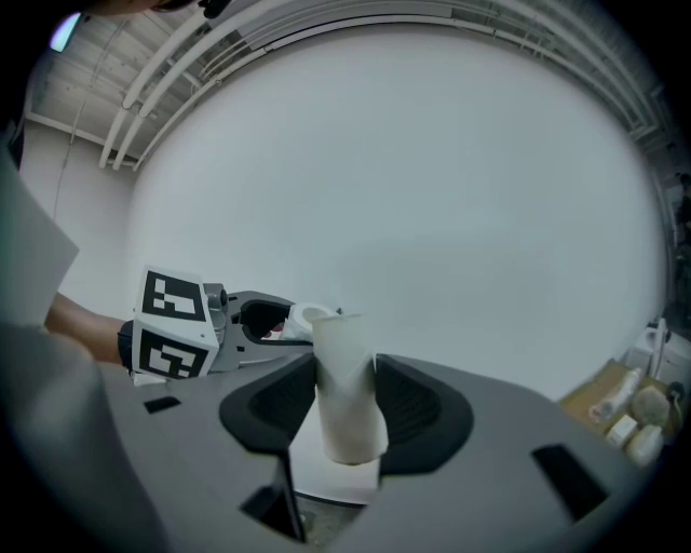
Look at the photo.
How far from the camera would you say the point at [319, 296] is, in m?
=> Roughly 0.377 meters from the viewpoint.
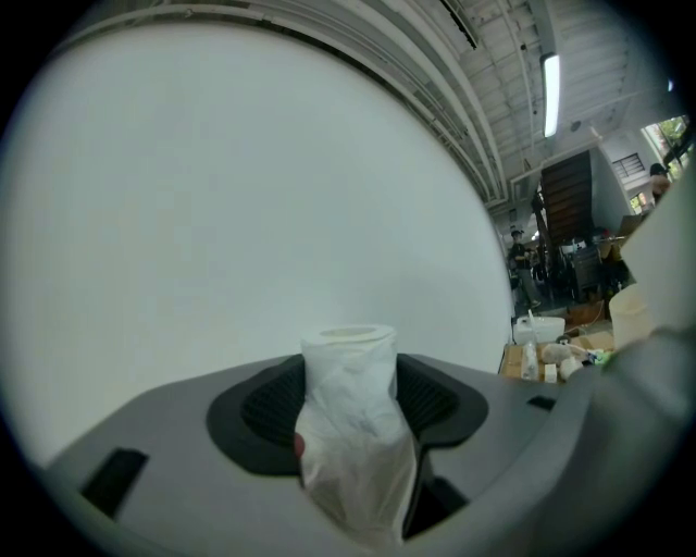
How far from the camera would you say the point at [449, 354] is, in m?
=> Roughly 0.286 meters from the viewpoint.
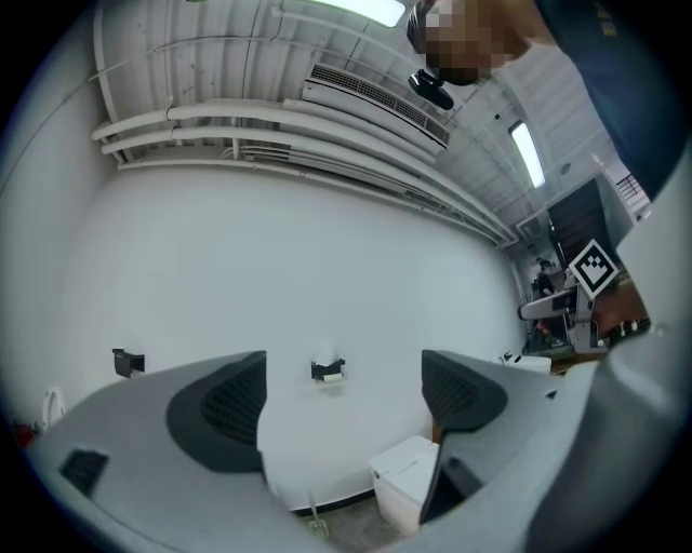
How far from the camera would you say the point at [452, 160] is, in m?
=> Roughly 1.383 meters from the viewpoint.
